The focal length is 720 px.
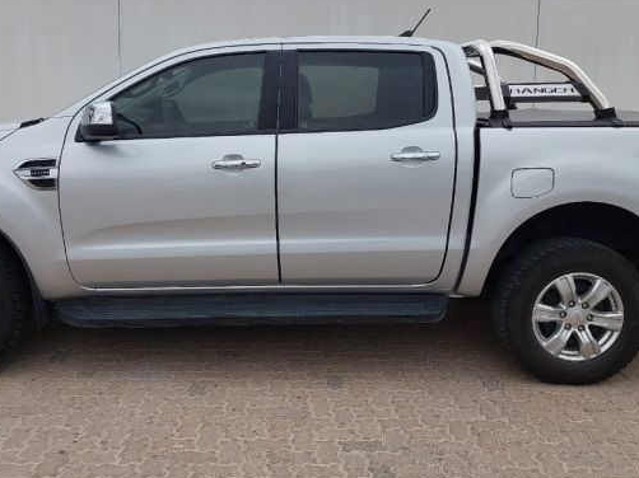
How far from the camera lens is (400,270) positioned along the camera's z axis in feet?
13.1

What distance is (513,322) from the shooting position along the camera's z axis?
399 cm

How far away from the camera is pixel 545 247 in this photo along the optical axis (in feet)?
13.0

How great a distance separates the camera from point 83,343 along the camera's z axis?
4.63 meters

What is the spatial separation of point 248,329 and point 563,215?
216cm

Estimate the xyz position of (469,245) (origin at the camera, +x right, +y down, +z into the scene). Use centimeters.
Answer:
(80, 3, 393)

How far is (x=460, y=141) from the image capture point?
151 inches

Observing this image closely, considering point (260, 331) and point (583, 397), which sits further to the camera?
point (260, 331)

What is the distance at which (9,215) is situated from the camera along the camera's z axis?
3.75m

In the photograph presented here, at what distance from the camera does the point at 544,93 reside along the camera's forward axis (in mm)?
4425

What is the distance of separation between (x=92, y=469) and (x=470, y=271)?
216cm

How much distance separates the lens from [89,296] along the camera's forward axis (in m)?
3.99

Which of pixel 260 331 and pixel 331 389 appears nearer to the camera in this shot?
pixel 331 389

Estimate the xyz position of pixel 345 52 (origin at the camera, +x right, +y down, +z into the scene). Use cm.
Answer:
(15, -106, 406)

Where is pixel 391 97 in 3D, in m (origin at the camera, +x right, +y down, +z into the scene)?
(0.40, -0.79, 3.99)

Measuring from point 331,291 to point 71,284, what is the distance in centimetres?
144

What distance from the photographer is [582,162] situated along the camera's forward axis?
12.6ft

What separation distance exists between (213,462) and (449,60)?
2477 mm

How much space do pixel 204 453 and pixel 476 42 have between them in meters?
2.81

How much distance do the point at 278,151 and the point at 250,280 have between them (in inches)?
28.7
